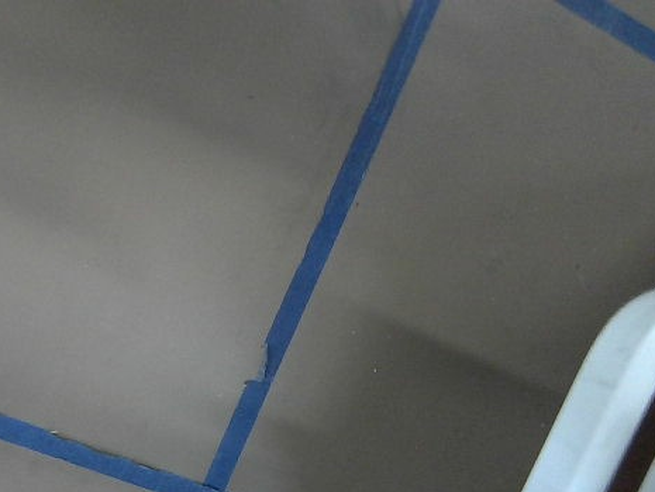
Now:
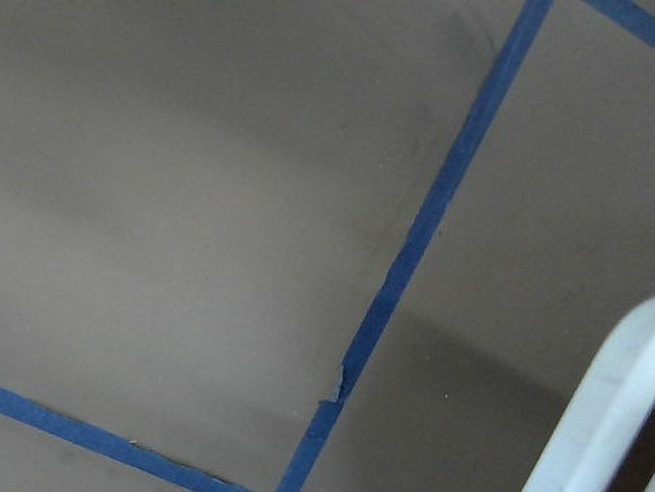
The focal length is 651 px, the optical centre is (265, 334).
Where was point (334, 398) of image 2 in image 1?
[260, 377]
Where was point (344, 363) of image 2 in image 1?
[268, 341]
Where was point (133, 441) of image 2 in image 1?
[54, 432]
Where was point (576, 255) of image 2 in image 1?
[498, 221]
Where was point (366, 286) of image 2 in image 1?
[286, 262]
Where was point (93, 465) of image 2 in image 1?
[15, 459]
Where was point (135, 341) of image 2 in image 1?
[50, 329]
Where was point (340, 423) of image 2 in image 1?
[268, 403]
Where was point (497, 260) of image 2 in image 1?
[418, 229]
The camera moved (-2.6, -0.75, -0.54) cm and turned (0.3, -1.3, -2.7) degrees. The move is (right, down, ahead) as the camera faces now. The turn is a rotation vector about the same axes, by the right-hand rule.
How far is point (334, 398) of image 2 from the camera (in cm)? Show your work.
In image 1: (260, 377)
Lens distortion: small
Corrected for the turn = (260, 377) rotated by (-0.3, 1.3, 2.7) degrees = (273, 380)
Parallax in x = 273 - 334 = -61 px
Pixels from centre = 273 - 265 = 8 px
Depth = (focal length × move right - pixels from centre × move ahead) / parallax = (651 × (-2.6) - 8 × (-0.54)) / (-61) = (-1692.6 - (-4.32)) / (-61) = -1688.28 / (-61) = 27.7 cm
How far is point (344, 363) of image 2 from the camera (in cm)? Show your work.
In image 1: (268, 341)
Lens distortion: small
Corrected for the turn = (268, 341) rotated by (-0.3, 1.3, 2.7) degrees = (282, 345)
Parallax in x = 282 - 344 = -62 px
Pixels from centre = 282 - 265 = 17 px
Depth = (focal length × move right - pixels from centre × move ahead) / parallax = (651 × (-2.6) - 17 × (-0.54)) / (-62) = (-1692.6 - (-9.18)) / (-62) = -1683.42 / (-62) = 27.2 cm
